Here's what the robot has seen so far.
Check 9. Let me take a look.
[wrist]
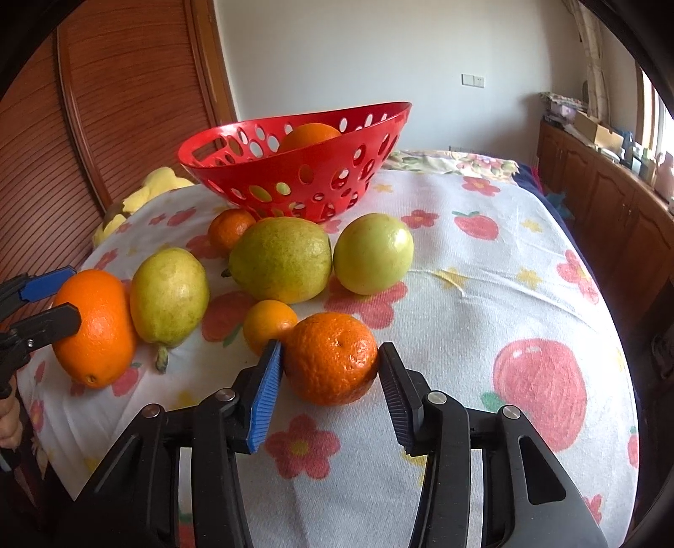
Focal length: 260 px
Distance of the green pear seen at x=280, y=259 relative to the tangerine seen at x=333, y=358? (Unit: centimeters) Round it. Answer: 7 centimetres
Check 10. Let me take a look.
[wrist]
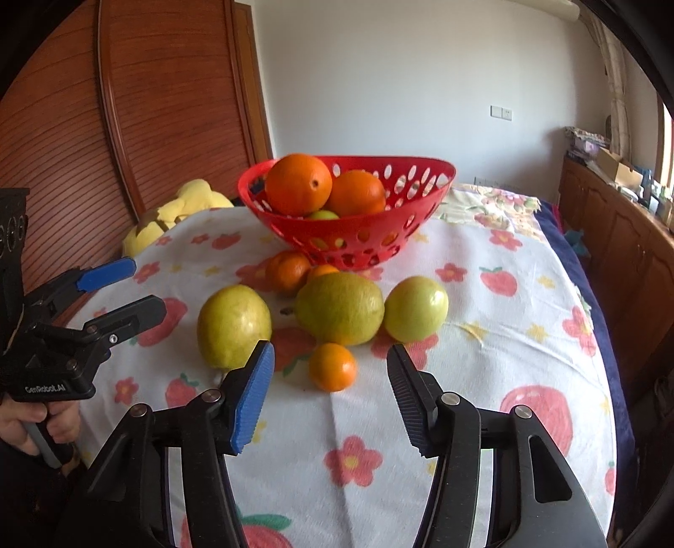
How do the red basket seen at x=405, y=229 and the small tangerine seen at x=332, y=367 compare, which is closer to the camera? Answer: the small tangerine
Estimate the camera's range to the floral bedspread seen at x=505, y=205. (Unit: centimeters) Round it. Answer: 96 centimetres
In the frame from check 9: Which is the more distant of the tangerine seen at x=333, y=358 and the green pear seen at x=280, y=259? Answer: the green pear
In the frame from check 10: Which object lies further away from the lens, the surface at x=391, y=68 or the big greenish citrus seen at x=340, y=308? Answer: the surface at x=391, y=68
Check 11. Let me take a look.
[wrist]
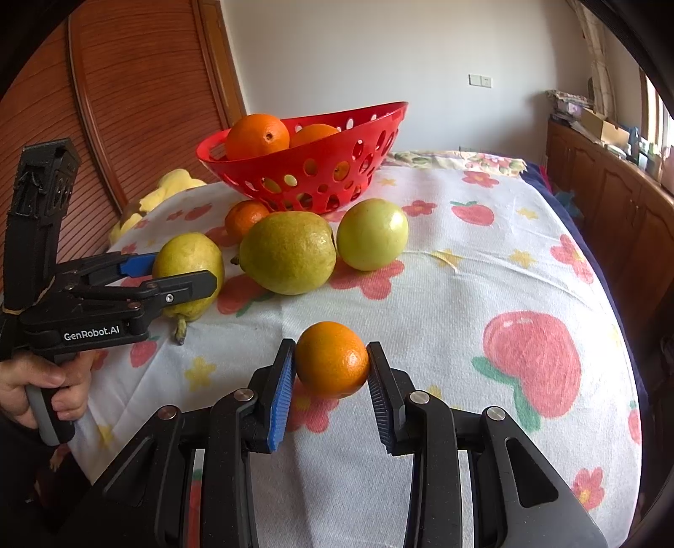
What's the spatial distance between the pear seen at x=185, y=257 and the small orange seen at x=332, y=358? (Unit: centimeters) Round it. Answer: 13 centimetres
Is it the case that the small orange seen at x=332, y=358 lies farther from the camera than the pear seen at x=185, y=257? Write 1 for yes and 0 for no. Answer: 0
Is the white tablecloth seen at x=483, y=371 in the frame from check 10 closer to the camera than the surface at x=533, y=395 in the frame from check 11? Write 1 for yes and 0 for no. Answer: 0
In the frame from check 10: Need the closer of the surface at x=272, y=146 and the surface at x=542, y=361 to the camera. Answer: the surface at x=542, y=361
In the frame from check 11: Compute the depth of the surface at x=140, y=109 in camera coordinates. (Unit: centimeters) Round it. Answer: 62 centimetres
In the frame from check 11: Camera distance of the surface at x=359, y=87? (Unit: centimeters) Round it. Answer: 157 centimetres
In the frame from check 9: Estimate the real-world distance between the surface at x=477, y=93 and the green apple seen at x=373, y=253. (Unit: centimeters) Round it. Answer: 203 centimetres
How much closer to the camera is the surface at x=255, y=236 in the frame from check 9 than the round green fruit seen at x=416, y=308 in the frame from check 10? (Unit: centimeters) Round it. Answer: 3 centimetres
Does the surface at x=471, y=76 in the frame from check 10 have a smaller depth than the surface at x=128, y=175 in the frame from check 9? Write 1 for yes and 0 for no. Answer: 0
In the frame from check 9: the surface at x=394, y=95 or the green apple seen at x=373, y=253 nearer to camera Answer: the green apple seen at x=373, y=253
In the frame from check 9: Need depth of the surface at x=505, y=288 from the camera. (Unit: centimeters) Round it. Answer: 16 centimetres
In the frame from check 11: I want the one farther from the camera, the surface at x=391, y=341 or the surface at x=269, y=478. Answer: the surface at x=391, y=341
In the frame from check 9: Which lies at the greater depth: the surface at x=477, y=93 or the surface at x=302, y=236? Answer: the surface at x=477, y=93
